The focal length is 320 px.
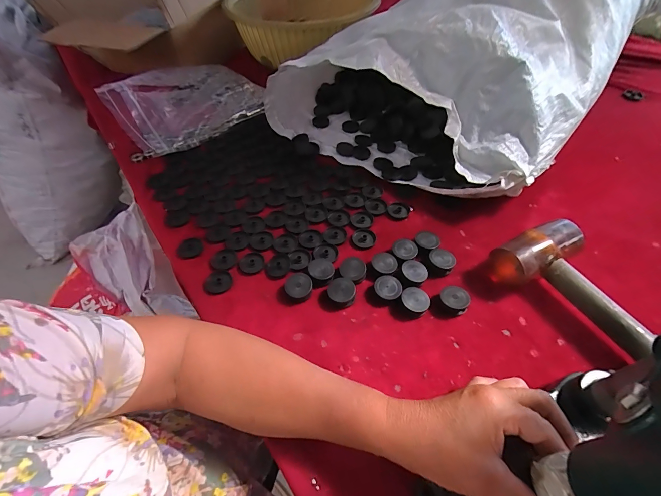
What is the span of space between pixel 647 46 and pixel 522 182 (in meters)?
0.729

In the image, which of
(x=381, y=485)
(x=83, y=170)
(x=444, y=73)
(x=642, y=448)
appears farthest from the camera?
(x=83, y=170)

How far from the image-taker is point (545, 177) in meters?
0.498

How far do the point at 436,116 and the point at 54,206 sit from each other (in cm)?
137.7

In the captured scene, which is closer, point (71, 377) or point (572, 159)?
point (71, 377)

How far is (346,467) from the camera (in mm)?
285

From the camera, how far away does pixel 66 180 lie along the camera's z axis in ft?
3.766

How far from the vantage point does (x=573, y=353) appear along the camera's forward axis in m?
0.339

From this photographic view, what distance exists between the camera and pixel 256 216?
0.472 meters

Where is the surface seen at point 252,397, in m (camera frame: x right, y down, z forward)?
(-0.064, 0.122, 0.259)

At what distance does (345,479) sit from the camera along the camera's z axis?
27.9 cm

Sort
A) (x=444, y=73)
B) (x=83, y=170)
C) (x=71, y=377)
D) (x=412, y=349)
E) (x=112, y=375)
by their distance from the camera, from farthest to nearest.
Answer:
(x=83, y=170)
(x=444, y=73)
(x=412, y=349)
(x=112, y=375)
(x=71, y=377)

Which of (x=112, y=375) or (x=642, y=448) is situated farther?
(x=112, y=375)

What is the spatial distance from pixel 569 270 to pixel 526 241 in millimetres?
53

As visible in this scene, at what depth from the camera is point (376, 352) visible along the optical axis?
347mm

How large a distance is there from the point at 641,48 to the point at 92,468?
1253mm

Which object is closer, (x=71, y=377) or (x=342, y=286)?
(x=71, y=377)

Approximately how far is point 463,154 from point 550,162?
126 millimetres

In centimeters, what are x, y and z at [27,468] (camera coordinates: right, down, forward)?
(-16.9, 12.3, 17.6)

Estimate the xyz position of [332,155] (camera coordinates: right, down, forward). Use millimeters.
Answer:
(3, -160, 551)

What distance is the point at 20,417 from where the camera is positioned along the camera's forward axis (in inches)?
7.16

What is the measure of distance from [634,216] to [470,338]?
33.3cm

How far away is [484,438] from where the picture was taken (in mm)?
221
